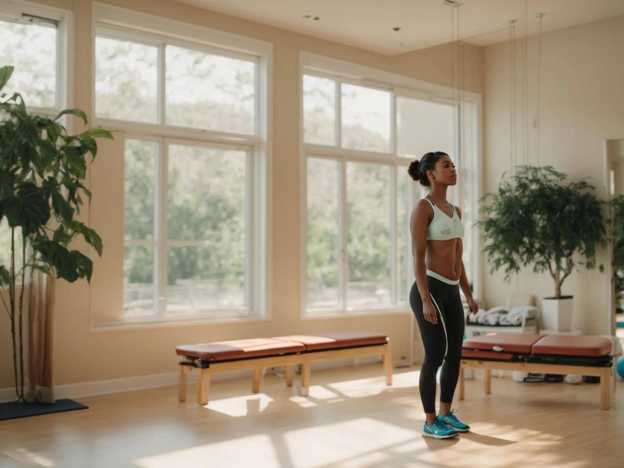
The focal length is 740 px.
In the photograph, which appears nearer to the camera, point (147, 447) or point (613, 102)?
point (147, 447)

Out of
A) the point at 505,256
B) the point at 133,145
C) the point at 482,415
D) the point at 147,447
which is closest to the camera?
the point at 147,447

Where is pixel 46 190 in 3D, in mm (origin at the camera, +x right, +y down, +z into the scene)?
(-1651, -269, 4588)

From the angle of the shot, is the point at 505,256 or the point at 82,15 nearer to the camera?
the point at 82,15

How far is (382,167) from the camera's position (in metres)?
7.66

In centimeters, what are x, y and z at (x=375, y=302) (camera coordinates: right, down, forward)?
(65, 70, 759)

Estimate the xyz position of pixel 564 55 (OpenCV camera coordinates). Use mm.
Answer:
(2583, -1827, 7606)

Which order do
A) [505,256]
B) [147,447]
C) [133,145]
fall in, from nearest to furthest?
[147,447]
[133,145]
[505,256]

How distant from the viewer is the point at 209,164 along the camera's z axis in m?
6.44

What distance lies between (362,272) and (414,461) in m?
3.88

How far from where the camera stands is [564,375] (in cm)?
616

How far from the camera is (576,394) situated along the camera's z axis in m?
5.63

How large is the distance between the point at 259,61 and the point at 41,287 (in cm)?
284

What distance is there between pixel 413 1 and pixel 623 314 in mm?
3494

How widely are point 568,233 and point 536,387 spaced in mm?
1689

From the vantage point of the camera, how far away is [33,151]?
4.49 m

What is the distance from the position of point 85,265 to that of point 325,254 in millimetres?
2916

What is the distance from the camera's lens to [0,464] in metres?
3.65

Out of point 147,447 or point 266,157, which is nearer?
point 147,447

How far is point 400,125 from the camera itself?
25.6ft

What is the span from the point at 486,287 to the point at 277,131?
3.19m

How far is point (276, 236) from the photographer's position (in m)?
6.67

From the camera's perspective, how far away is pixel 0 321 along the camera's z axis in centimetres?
515
